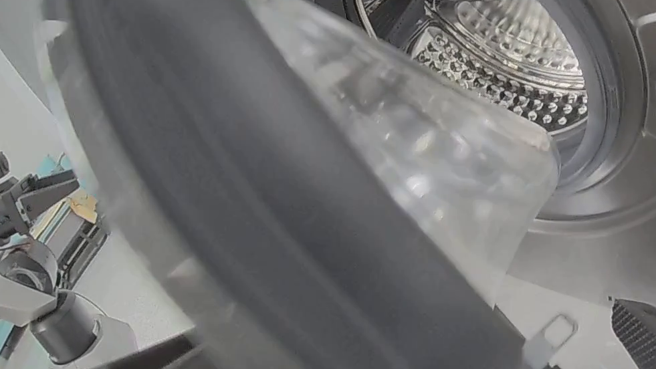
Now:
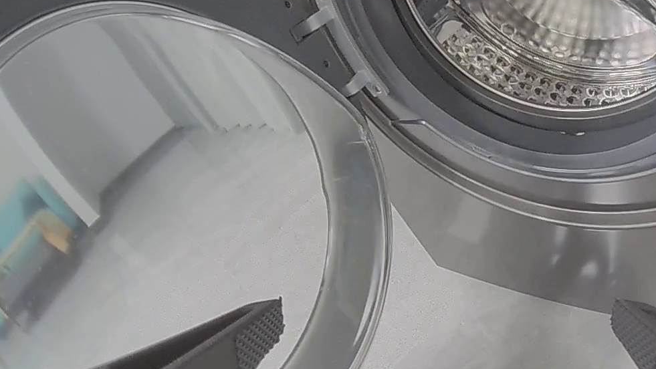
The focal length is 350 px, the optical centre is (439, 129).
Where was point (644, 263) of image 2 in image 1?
[561, 256]
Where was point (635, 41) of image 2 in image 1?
hidden
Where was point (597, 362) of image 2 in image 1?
[538, 326]
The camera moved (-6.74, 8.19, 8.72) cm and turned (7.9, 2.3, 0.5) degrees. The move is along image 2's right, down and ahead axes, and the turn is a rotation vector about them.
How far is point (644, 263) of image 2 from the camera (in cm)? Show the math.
Same point in image 1: (561, 256)
Lens distortion: too large to triangulate
Depth by eye: about 31.0 cm
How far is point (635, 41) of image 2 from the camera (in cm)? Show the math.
Same point in image 1: hidden, so can't triangulate
Depth by eye: about 44.2 cm
